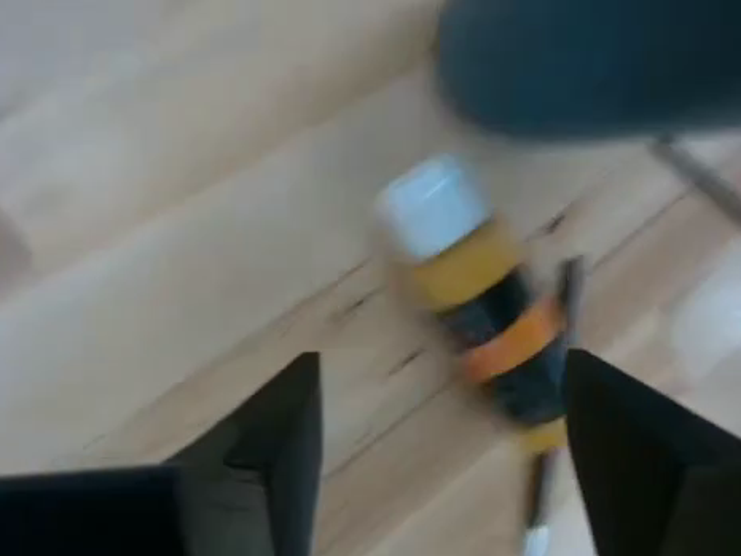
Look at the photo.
Query: If someone wants the gripper to back off from the thin brush at pixel column 539, row 491, which way, right or left, should they move it in the camera's view?
Result: Left
Query: Suppose the photo is turned upside down. Does the thin brush at pixel column 539, row 491 end up nearer the top than the small yellow paint bottle at pixel column 477, row 303?
Result: Yes
